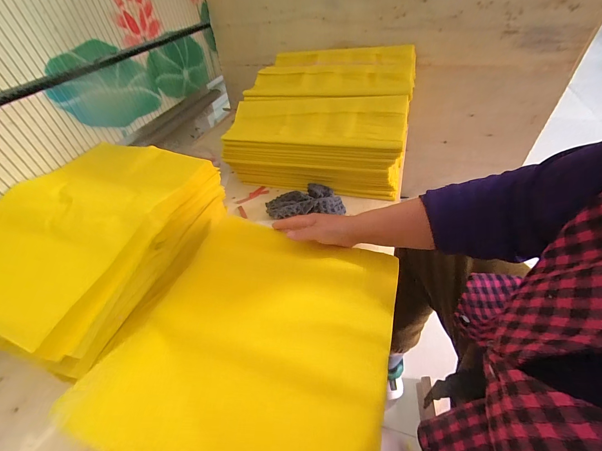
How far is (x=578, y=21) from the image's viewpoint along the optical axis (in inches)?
25.01

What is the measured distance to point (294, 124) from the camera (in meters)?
0.556

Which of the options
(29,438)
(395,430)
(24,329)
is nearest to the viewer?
(24,329)

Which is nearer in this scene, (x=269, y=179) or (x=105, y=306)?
(x=105, y=306)

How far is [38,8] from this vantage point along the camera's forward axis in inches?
17.85

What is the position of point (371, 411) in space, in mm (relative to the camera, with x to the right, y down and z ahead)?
(77, 204, 295)

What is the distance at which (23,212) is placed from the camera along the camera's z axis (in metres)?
0.422

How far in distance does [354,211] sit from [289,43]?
0.626 metres

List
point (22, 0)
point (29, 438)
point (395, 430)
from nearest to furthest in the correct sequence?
1. point (29, 438)
2. point (22, 0)
3. point (395, 430)

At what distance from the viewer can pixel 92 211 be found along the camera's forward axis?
0.409 meters

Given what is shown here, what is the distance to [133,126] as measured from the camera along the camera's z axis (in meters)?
0.653

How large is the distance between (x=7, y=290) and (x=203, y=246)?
240mm

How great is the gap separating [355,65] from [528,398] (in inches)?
27.43

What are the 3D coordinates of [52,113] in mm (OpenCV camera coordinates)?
(-457, -206, 495)

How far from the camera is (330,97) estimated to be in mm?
570

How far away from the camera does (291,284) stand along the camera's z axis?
1.353 ft

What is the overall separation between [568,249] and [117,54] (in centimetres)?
82.4

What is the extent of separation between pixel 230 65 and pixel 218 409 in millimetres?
989

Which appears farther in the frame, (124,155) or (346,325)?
(124,155)

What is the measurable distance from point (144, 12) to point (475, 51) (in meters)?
0.842

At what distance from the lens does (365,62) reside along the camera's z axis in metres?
0.676

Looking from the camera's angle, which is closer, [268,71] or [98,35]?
[98,35]

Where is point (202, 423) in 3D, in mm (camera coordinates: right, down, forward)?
(-107, 216, 293)
